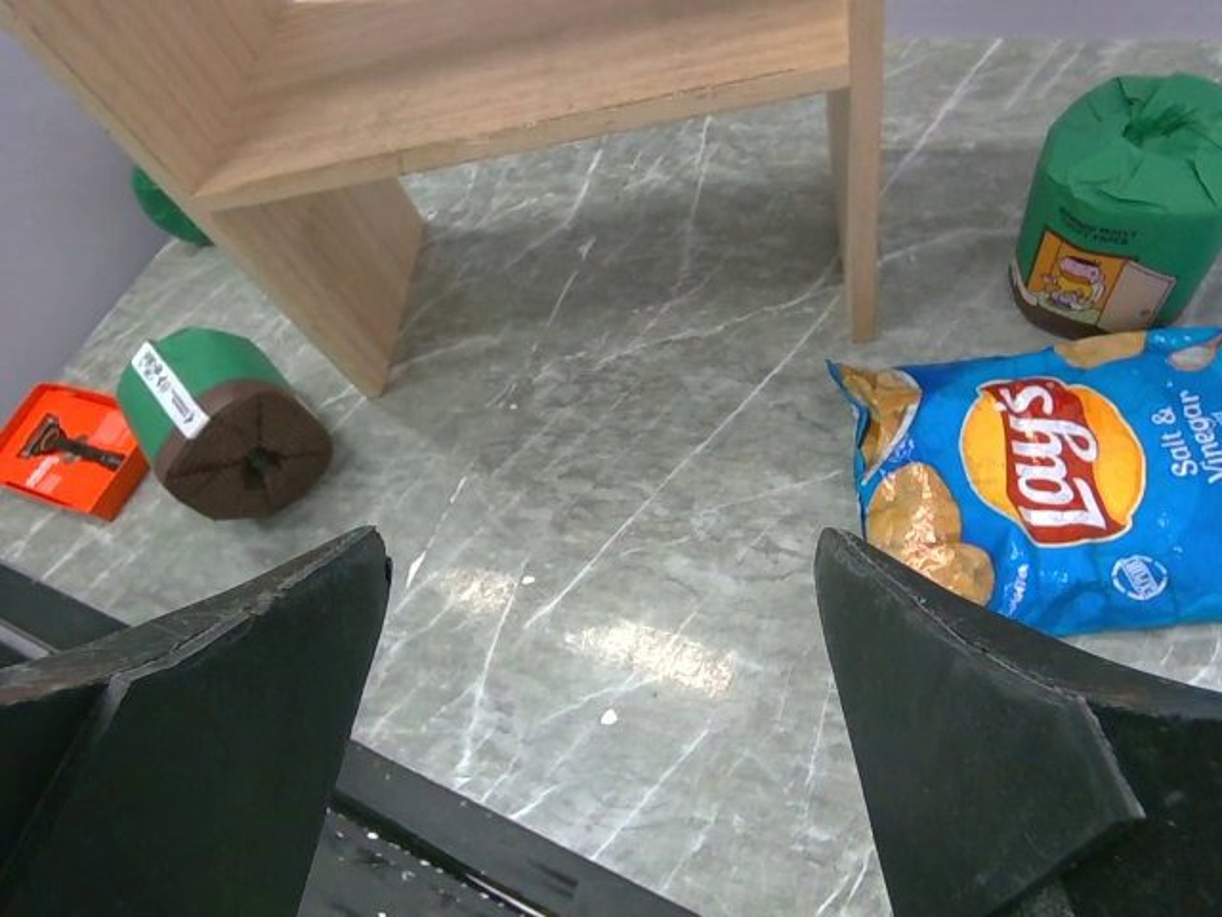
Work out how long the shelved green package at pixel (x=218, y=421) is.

0.15 m

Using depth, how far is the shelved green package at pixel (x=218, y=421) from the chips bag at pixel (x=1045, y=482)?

0.51 m

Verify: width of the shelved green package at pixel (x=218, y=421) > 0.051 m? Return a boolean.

True

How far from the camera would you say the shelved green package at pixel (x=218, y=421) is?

0.50 m

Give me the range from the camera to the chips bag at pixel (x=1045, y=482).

0.41 m

